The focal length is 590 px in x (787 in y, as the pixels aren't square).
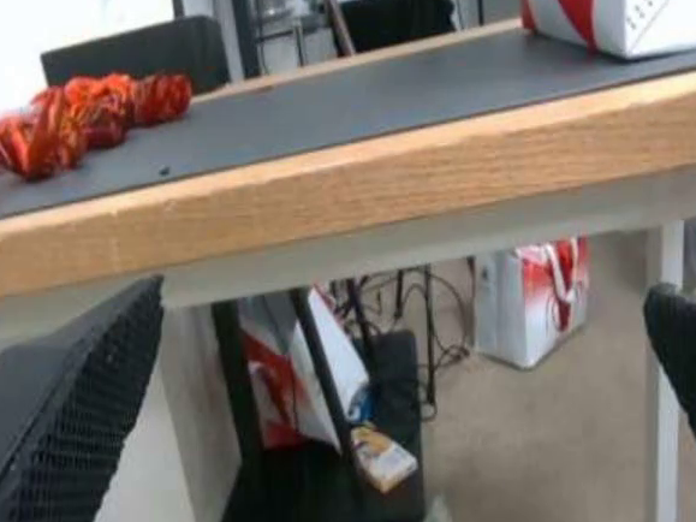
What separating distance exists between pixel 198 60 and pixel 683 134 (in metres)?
0.679

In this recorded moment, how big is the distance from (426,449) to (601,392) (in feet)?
1.498

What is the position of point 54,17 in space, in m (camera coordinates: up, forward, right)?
(0.277, 0.888, -0.445)

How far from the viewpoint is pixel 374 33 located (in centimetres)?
280.4

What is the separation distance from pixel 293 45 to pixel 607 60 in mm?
1712

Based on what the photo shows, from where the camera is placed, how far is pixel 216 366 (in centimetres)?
131.4

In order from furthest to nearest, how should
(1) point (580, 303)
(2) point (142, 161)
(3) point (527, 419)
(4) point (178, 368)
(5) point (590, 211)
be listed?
(1) point (580, 303) → (3) point (527, 419) → (4) point (178, 368) → (2) point (142, 161) → (5) point (590, 211)

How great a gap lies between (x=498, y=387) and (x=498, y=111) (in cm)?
138.2

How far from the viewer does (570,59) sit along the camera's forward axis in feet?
1.083

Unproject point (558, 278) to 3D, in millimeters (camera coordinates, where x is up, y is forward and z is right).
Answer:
(-37, 1617, 584)

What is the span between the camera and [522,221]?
0.242 meters

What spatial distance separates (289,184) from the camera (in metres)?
0.236

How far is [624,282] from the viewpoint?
73.67 inches

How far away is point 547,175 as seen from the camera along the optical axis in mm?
227

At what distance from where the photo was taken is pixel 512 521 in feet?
3.867

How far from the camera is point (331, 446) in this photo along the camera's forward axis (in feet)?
4.475

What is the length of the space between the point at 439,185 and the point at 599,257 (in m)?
1.994

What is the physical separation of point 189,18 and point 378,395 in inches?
36.13

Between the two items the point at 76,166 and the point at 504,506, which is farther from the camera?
the point at 504,506

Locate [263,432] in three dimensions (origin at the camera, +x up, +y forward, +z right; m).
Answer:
(-0.306, 1.388, -0.200)

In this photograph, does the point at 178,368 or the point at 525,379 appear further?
the point at 525,379

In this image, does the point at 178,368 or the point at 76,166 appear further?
the point at 178,368

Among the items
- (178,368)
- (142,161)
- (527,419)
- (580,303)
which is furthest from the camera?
(580,303)
